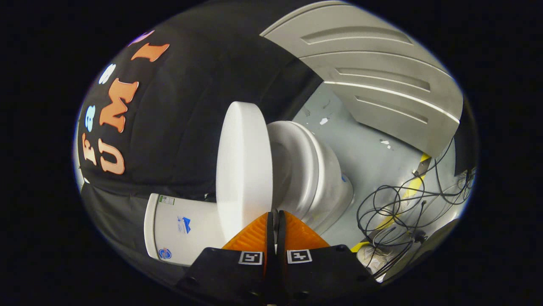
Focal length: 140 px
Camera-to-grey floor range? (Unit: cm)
50.0
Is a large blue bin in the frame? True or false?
false
